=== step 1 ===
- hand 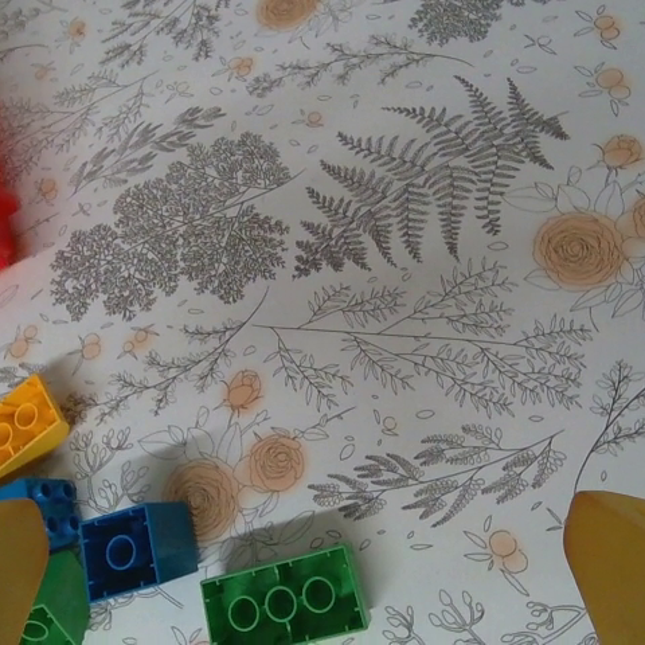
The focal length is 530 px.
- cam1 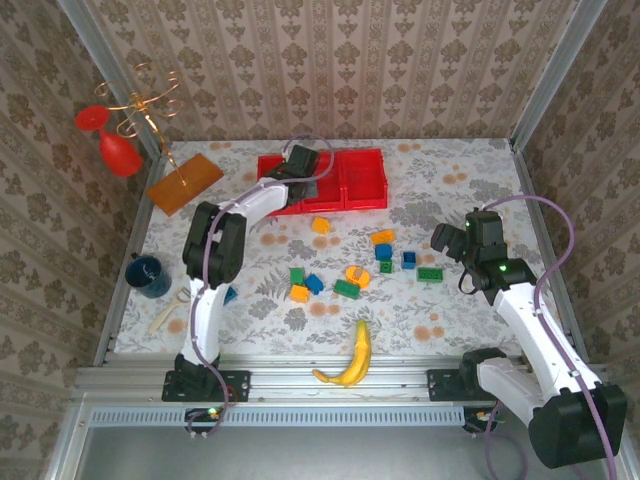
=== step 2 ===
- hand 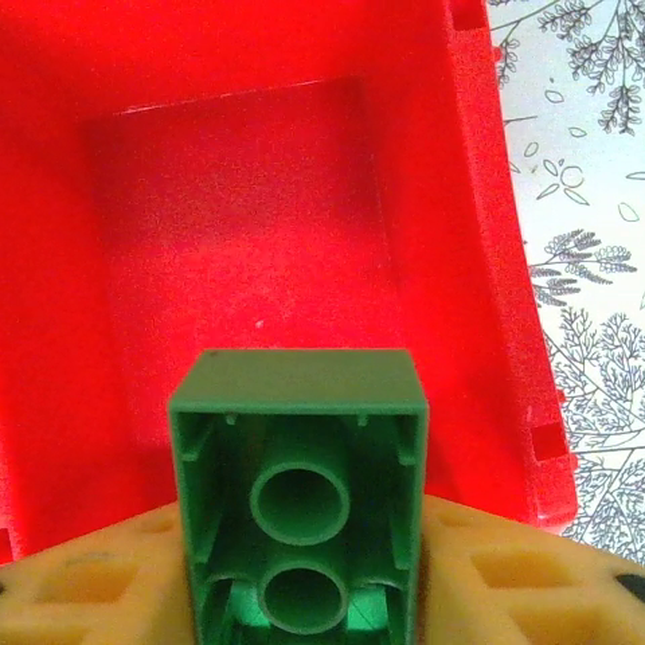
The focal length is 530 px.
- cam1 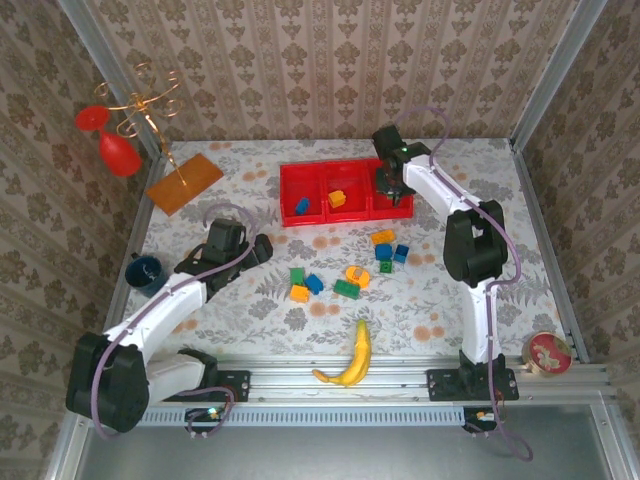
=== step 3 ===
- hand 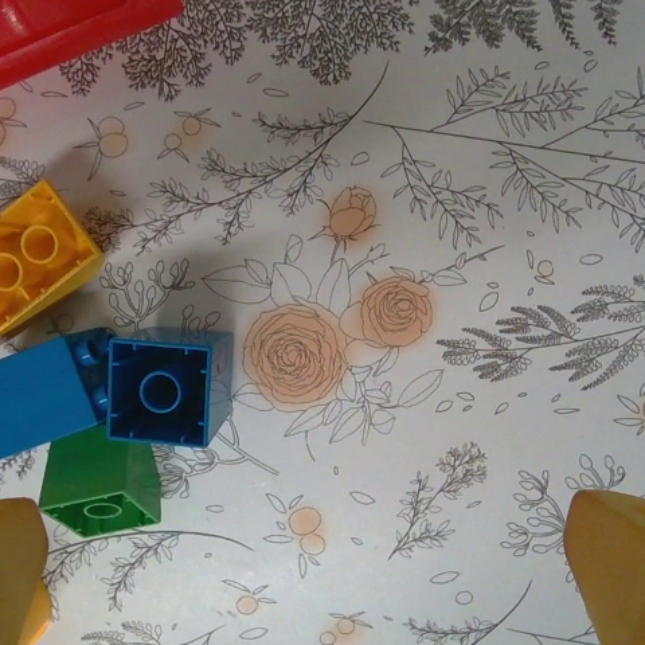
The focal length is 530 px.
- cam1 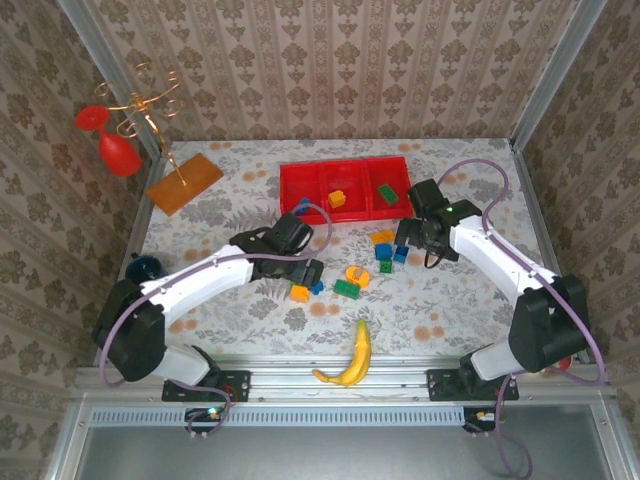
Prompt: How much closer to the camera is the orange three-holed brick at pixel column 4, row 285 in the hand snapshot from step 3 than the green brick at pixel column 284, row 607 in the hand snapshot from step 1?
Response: 32 mm

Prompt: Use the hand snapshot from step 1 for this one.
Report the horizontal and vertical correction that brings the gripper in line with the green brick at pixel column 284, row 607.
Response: left by 7 mm; down by 124 mm

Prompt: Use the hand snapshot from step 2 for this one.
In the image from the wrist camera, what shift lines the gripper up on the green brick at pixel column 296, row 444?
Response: left by 2 mm; up by 28 mm

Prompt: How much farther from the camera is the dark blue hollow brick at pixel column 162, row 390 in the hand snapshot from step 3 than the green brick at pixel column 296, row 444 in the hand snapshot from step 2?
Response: 99 mm

